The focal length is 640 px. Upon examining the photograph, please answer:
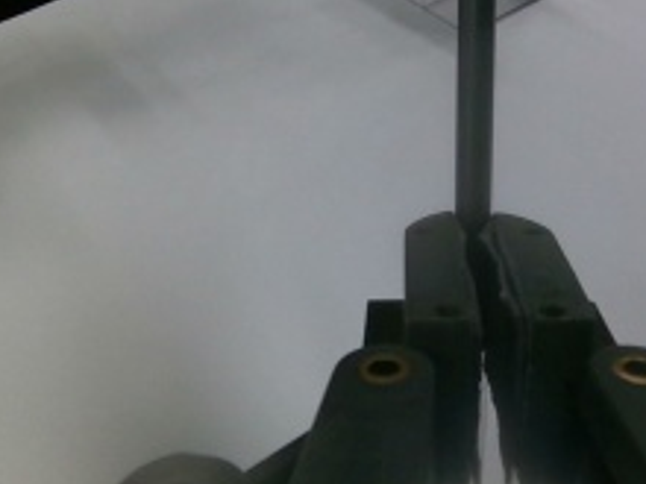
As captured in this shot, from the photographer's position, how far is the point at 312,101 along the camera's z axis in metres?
0.337

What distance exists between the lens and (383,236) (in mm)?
262

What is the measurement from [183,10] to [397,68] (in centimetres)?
18.6

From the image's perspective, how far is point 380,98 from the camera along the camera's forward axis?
32.2 centimetres

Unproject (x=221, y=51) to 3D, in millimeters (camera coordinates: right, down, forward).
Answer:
(-60, -116, 398)

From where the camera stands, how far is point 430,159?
28.3 centimetres

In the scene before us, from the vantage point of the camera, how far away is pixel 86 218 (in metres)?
0.325

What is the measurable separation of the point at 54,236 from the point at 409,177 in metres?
0.171

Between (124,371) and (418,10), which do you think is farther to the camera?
(418,10)

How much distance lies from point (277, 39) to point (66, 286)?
0.618 ft

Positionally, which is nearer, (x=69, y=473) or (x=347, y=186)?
(x=69, y=473)

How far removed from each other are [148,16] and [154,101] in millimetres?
112

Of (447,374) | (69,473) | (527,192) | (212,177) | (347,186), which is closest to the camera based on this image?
(447,374)

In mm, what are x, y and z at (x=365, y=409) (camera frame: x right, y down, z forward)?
(4, 16, 62)

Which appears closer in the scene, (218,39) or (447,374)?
(447,374)

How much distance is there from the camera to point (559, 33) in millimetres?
319

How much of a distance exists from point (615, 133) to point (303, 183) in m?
0.140

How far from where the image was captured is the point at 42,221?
13.06 inches

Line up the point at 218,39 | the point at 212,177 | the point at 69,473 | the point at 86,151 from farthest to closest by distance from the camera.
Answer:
1. the point at 218,39
2. the point at 86,151
3. the point at 212,177
4. the point at 69,473

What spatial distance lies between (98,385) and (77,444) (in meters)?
0.023

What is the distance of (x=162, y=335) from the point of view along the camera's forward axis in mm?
261

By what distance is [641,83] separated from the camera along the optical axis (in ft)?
0.907

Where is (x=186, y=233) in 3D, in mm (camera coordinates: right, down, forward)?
(-59, -4, 297)
